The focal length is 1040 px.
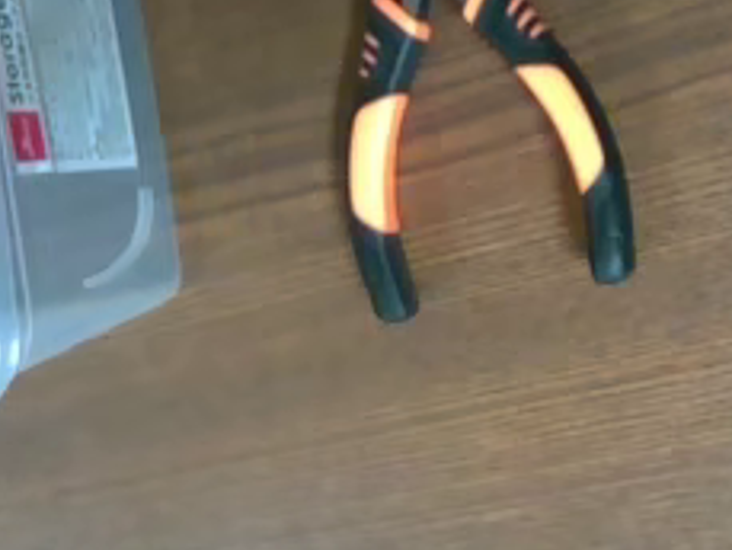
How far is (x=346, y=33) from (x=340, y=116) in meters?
0.02

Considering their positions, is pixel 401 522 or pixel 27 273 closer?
pixel 27 273

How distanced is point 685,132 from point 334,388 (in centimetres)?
12.8

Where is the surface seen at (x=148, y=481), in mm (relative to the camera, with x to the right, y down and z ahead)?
(-69, 65, 346)

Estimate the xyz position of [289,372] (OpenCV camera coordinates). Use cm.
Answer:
(-2.2, 2.9, 32.3)

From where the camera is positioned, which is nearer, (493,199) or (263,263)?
(493,199)

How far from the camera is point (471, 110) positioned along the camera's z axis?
0.29 metres

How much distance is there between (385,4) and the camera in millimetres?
278

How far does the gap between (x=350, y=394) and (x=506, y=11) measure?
0.12m

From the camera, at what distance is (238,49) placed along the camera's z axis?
0.31m

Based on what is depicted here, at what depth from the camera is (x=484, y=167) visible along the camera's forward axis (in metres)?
0.29

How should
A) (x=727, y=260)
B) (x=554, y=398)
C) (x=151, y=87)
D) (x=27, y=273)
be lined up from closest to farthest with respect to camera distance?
(x=27, y=273) < (x=727, y=260) < (x=554, y=398) < (x=151, y=87)

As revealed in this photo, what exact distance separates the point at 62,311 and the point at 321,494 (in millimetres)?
110

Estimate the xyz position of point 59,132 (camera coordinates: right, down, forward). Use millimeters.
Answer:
(-74, -35, 259)

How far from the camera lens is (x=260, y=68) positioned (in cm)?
31.1

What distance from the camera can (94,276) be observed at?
26.8 centimetres

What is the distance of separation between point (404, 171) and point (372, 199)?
0.060ft

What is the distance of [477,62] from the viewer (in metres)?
0.29

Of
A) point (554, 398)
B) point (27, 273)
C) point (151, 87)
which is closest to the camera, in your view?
point (27, 273)

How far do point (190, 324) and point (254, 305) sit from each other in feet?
0.08

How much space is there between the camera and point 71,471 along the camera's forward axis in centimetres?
35.5

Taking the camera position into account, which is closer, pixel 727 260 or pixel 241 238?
pixel 727 260

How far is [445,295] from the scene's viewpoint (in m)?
0.30
